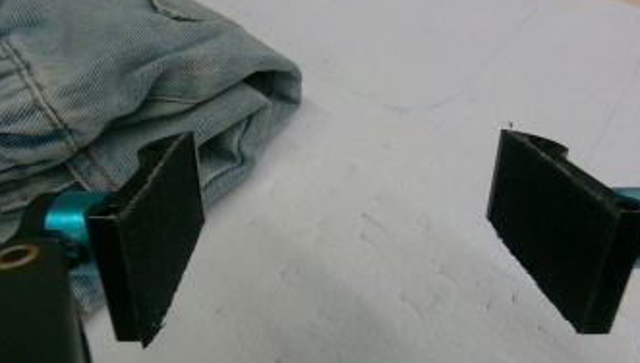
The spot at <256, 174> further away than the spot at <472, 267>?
yes
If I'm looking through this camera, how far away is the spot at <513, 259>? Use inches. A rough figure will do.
approximately 7 inches
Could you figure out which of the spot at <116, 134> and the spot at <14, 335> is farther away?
the spot at <116, 134>
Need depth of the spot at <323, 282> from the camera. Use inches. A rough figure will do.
approximately 6 inches
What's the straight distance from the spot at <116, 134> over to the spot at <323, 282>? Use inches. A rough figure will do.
approximately 4 inches
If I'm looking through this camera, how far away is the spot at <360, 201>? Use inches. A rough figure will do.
approximately 7 inches
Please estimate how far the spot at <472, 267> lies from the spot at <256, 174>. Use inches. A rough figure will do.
approximately 4 inches
